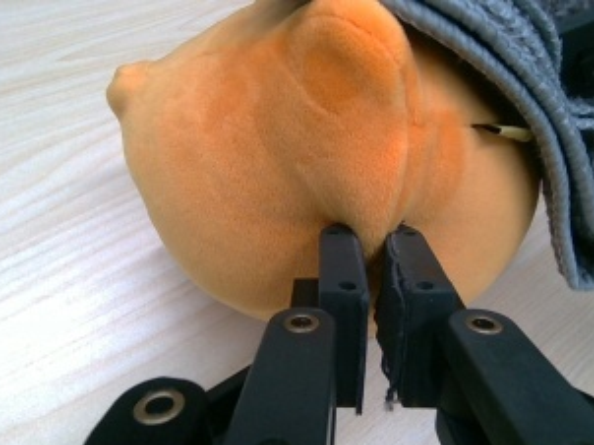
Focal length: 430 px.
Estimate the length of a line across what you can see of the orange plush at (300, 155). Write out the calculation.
True size ≈ 9.8 cm
Endpoints: (131, 170), (505, 138)
Size in the image = √((505 − 131)² + (170 − 138)²) = 375 px
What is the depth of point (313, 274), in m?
0.110
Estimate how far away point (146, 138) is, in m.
0.108
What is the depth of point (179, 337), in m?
0.171
